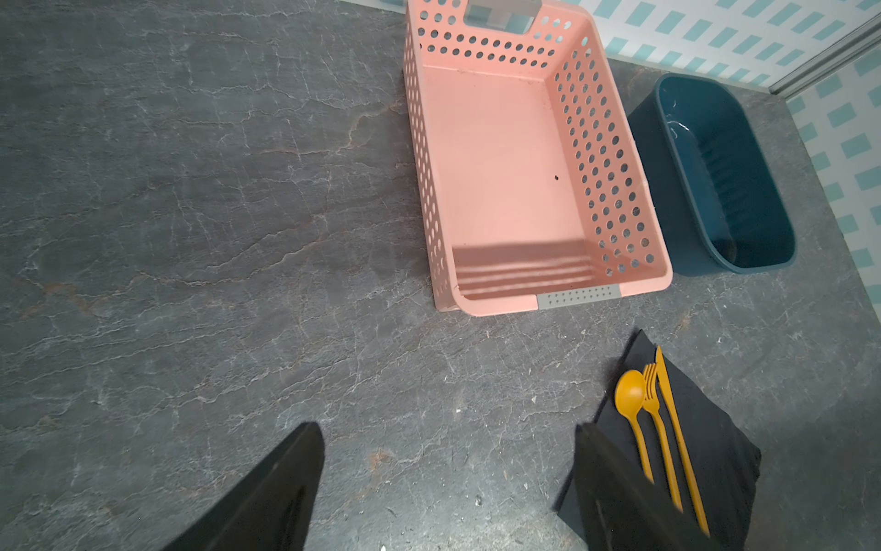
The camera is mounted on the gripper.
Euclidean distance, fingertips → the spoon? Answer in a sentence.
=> The spoon is 0.297 meters away.
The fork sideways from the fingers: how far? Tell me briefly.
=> For the fork: 0.220 meters right.
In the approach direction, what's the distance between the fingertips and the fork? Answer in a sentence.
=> The fork is 0.167 meters ahead.
